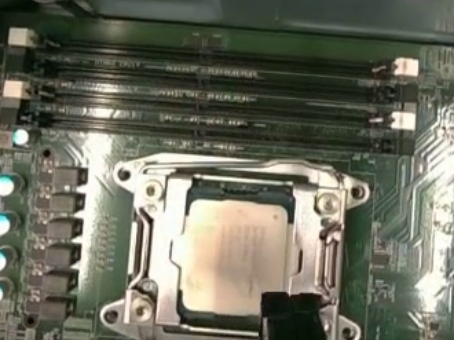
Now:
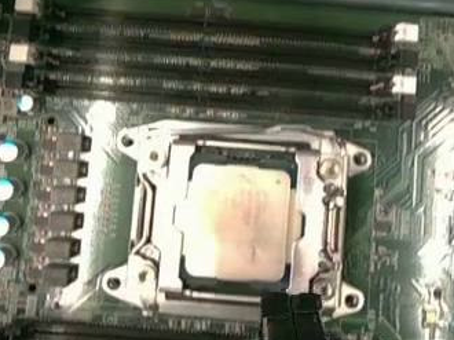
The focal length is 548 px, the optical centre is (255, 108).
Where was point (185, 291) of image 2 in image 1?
[182, 325]
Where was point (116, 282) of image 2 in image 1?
[114, 316]
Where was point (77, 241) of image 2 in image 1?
[75, 275]
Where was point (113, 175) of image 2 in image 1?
[110, 208]
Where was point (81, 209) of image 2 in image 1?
[78, 243]
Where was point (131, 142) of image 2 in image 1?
[127, 175]
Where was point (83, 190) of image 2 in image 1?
[80, 223]
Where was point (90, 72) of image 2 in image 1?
[85, 104]
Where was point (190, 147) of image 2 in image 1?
[187, 181]
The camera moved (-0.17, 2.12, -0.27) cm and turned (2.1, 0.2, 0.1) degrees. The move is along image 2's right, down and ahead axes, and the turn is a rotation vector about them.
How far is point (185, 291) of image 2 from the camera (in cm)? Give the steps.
Match in image 1: (182, 325)
Lens distortion: small
Without the rotation = (182, 325) rotated by (-2.1, -0.2, -0.1) degrees = (179, 349)
Parallax in y = 349 − 291 = 58 px
Pixels from centre = 349 − 108 = 241 px
Depth = (focal length × move down − pixels from centre × move ahead) / parallax = (548 × 2.12 − 241 × (-0.27)) / 58 = (1161.76 − (-65.07)) / 58 = 1226.83 / 58 = 21.2 cm
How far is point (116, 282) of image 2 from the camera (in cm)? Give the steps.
Match in image 1: (114, 316)
Lens distortion: small
Without the rotation = (114, 316) rotated by (-2.1, -0.2, -0.1) degrees = (110, 340)
Parallax in y = 340 − 282 = 58 px
Pixels from centre = 340 − 108 = 232 px
Depth = (focal length × move down − pixels from centre × move ahead) / parallax = (548 × 2.12 − 232 × (-0.27)) / 58 = (1161.76 − (-62.64)) / 58 = 1224.4 / 58 = 21.1 cm
